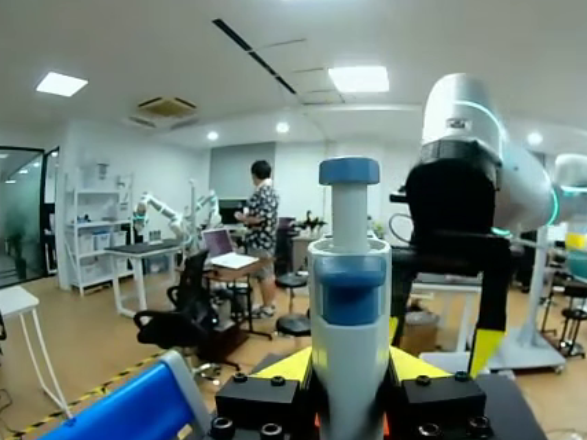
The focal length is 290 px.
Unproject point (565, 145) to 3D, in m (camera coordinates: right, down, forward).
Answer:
(4.440, -1.418, 3.184)

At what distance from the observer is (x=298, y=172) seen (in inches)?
225.22

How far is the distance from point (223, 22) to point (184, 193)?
447.3 cm

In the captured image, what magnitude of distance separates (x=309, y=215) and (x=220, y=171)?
8.956 ft

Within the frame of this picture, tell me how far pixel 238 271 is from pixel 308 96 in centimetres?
259.4

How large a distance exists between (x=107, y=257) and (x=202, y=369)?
323.9 centimetres

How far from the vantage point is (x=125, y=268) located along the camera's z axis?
4343 mm

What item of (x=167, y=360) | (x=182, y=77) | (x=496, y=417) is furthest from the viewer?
(x=182, y=77)

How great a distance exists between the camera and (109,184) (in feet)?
13.350

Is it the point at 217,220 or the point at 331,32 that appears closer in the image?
the point at 331,32

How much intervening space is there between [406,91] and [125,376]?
4.011 m

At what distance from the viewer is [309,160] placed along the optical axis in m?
5.634

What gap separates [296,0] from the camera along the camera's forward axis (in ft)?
5.340

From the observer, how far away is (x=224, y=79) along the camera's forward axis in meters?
2.993

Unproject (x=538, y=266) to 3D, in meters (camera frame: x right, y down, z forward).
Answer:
(1.956, 0.348, 1.729)

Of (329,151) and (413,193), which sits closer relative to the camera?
(413,193)

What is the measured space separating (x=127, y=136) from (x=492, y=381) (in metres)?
5.478

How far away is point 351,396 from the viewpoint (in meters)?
0.082

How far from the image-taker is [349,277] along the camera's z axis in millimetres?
78

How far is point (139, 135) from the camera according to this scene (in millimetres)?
4616

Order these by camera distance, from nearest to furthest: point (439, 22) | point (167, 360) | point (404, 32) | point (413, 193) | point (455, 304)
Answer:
1. point (413, 193)
2. point (167, 360)
3. point (439, 22)
4. point (404, 32)
5. point (455, 304)

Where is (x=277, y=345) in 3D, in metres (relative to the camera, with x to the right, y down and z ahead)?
(-0.173, 1.085, 2.382)
